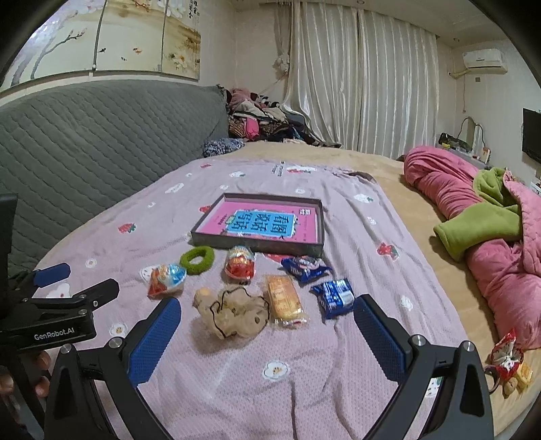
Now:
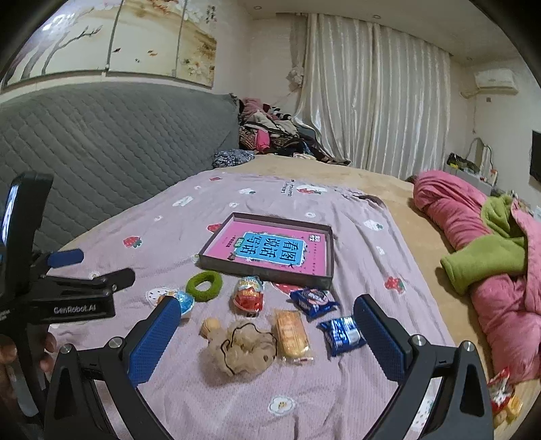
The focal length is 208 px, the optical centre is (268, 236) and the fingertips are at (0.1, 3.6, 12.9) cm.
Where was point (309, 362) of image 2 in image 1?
[302, 325]
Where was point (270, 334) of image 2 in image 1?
[262, 299]
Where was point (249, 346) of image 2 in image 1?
[240, 310]
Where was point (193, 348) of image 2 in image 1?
[186, 318]
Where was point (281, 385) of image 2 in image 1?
[275, 349]
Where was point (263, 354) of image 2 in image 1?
[254, 317]
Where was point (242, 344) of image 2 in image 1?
[234, 308]
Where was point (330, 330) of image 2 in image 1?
[323, 293]
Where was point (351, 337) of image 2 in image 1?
[345, 299]
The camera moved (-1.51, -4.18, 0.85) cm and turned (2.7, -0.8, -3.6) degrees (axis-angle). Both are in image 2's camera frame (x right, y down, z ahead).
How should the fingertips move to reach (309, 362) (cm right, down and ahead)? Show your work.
In image 1: (302, 325)
Lens distortion: too large to triangulate
Estimated depth ≈ 26.7 cm
Right of the camera ≈ 6.1 cm
Down from the camera ≈ 18.9 cm
Offset = (right, down, depth) − fingertips = (6.1, 18.9, 26.7) − (0.1, 3.6, 12.9) = (6.0, 15.3, 13.8) cm
Between the fingers? no
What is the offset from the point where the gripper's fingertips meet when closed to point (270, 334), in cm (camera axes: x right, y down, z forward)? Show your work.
In image 1: (262, 299)
Lens distortion: too large to triangulate
Estimated depth ≈ 29.4 cm
Right of the camera ≈ 0.3 cm
Down from the camera ≈ 15.0 cm
Offset = (right, down, depth) − fingertips = (0.3, 15.0, 29.4) − (0.1, 3.6, 12.9) = (0.2, 11.4, 16.5) cm
Between the fingers? no
